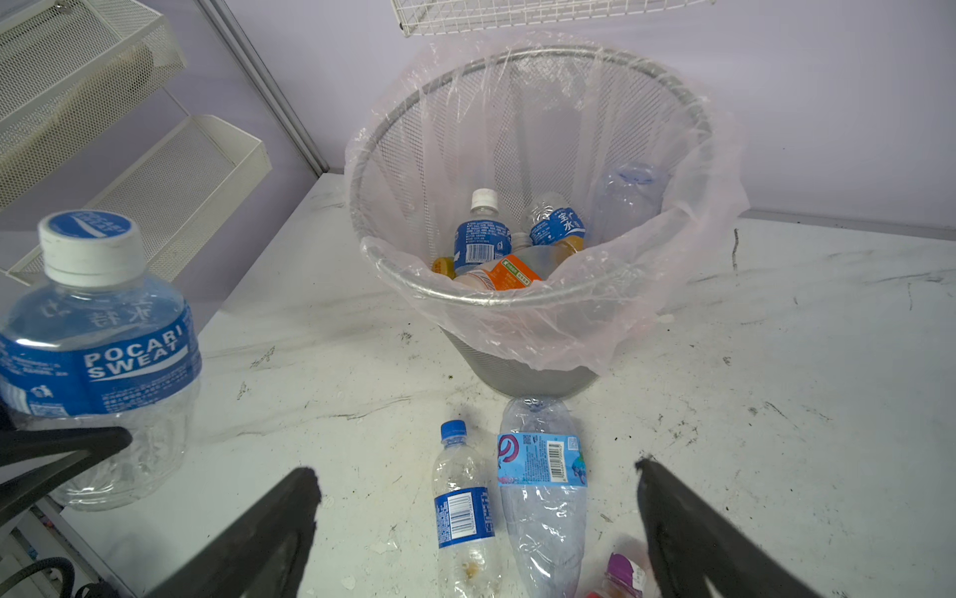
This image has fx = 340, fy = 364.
Relative to the purple cap at x=625, y=571, does the blue-labelled bottle at x=101, y=362 belong to the foreground or the background of the shot? Answer: The foreground
Using the usual image convention with the origin at the top-left corner, which has a greater row index: the blue-labelled bottle at x=101, y=362 or the purple cap at x=625, y=571? Answer: The purple cap
To have a horizontal scan of the image reach the purple cap at x=625, y=571 before the blue-labelled bottle at x=101, y=362, should it begin at the left or right edge? Answer: Right
Which of the blue-labelled bottle at x=101, y=362 or the purple cap at x=625, y=571 would a right-to-left scan of the image pass over second? Answer: The blue-labelled bottle
